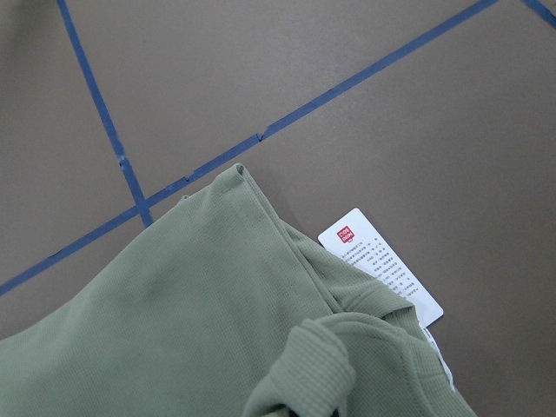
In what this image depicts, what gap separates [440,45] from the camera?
360mm

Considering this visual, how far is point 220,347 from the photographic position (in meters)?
0.31

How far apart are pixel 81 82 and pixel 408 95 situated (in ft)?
1.15

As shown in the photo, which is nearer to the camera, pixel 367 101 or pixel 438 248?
pixel 438 248

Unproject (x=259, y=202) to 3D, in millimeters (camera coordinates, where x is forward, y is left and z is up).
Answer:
(342, 17, 4)

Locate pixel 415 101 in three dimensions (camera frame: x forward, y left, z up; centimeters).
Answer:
(34.6, -11.8, 9.1)

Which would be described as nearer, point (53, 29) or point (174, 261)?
point (174, 261)

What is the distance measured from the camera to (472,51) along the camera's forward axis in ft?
1.15

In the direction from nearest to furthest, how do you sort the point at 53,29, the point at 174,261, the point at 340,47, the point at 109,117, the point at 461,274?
the point at 461,274
the point at 174,261
the point at 340,47
the point at 109,117
the point at 53,29

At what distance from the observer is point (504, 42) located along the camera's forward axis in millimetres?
346

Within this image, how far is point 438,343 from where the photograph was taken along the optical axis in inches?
10.97

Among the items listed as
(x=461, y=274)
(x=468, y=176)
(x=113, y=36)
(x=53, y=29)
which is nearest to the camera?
(x=461, y=274)

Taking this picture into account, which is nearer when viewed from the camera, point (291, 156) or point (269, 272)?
point (269, 272)

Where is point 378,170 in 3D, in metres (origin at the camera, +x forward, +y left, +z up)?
(0.332, -0.082, 0.030)

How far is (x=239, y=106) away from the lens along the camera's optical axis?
0.39 m

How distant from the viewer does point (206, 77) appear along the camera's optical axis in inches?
16.07

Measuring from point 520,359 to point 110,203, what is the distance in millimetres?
355

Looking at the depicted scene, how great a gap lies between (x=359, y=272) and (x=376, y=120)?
135 mm

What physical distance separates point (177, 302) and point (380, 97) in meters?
0.25

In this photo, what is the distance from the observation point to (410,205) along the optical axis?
12.43 inches

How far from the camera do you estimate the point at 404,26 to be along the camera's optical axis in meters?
0.38

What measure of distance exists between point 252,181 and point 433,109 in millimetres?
165

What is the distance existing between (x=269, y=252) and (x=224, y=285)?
0.150 feet
